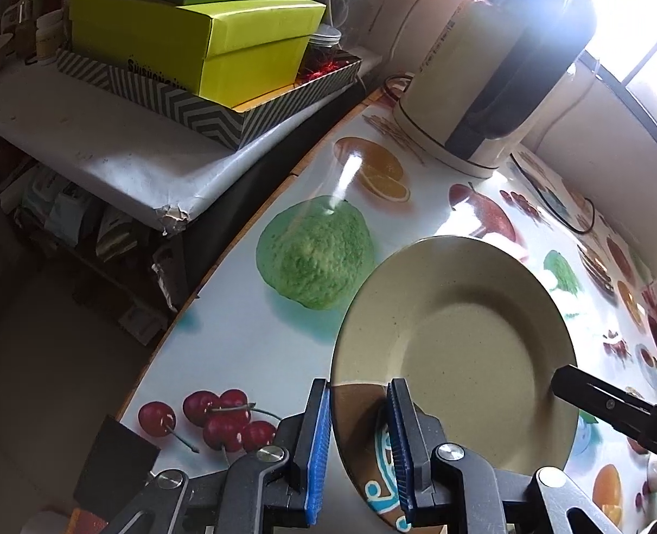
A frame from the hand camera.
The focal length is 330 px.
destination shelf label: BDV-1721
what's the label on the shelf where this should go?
the shelf label is BDV-1721.
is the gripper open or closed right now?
the gripper is open, with a gap between its fingers.
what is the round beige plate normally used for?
serving or eating food
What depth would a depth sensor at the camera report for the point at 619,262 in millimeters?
411 mm
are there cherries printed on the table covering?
yes, there's a bunch of red cherries printed on it.
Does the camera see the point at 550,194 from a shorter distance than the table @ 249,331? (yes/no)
No
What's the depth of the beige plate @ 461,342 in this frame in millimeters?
145 mm
